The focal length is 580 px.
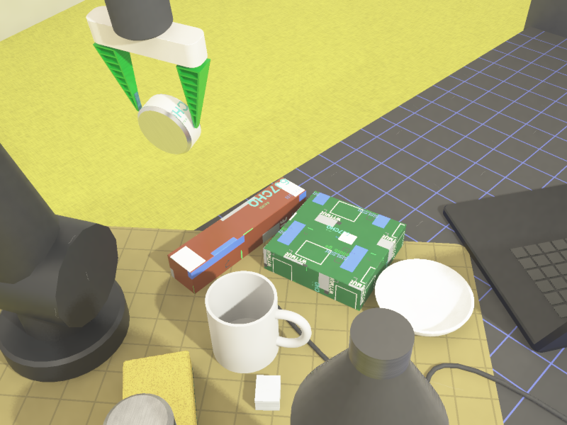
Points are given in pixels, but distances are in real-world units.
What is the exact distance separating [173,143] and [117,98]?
2.016 meters

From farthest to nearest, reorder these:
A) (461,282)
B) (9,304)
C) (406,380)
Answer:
1. (461,282)
2. (9,304)
3. (406,380)

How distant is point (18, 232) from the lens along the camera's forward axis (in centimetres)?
49.3

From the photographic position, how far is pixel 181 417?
0.547m

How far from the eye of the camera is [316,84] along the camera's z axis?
2.745 m

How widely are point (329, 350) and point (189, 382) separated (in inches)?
6.15

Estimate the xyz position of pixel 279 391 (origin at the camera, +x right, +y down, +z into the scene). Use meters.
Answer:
(-0.004, 0.178, 0.582)

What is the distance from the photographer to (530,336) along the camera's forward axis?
633 mm

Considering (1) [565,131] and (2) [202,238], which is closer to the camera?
(2) [202,238]

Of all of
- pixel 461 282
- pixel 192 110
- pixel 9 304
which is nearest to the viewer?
pixel 9 304

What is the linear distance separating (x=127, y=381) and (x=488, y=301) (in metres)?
0.414

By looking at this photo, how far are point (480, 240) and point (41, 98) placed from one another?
2.446m

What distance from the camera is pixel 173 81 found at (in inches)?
110.08

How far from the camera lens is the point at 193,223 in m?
2.036

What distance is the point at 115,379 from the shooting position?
0.615 meters

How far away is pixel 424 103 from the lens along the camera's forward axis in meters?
1.018

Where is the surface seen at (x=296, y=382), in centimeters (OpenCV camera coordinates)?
(1.4, 17.7, 60.8)

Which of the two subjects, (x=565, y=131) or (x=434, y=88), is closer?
(x=565, y=131)

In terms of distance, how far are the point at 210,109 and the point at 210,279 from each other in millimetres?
1976

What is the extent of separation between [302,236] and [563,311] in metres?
0.308

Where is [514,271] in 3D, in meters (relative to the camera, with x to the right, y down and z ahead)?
(0.277, 0.071, 0.703)

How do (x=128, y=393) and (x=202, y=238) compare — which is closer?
(x=128, y=393)

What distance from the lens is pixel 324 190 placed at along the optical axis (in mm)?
844
